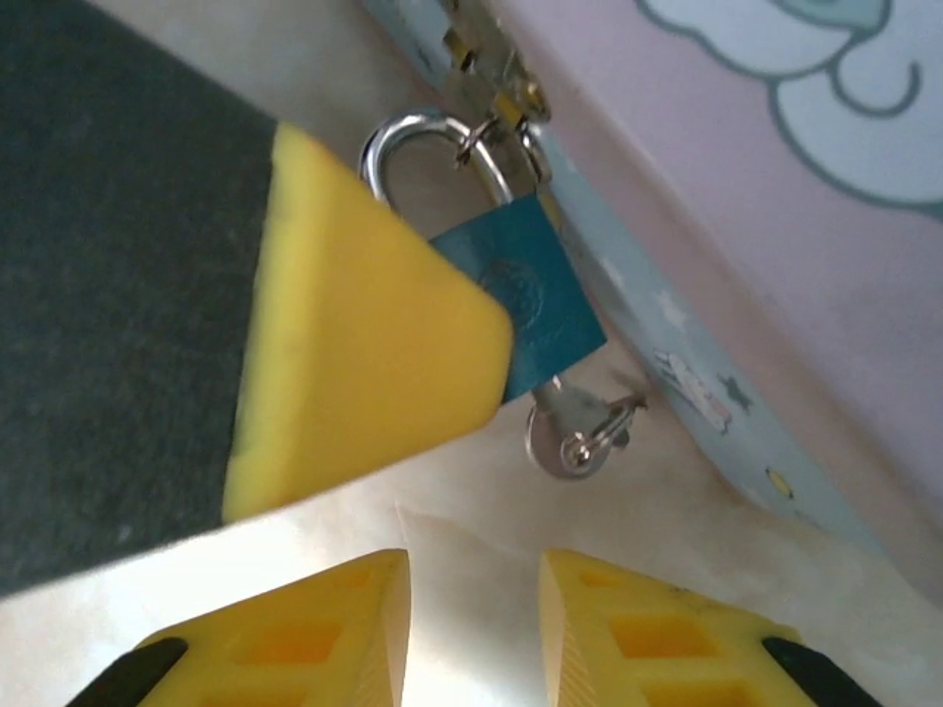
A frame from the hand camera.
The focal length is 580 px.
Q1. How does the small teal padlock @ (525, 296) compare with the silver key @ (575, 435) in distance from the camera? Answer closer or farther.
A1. Closer

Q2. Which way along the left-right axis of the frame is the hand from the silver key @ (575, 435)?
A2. Left

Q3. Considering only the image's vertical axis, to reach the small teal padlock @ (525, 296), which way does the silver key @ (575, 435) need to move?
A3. Up

